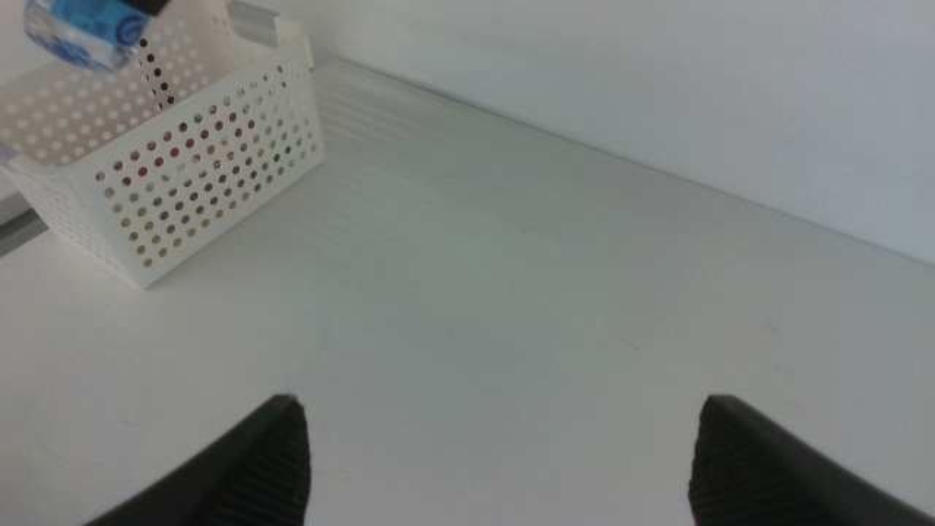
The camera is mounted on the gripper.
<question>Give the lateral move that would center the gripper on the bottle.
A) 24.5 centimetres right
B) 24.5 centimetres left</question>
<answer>B</answer>
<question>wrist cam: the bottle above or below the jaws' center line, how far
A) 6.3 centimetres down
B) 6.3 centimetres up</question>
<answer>B</answer>
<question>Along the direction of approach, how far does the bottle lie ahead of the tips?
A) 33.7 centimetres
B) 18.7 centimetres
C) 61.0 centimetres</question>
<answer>A</answer>
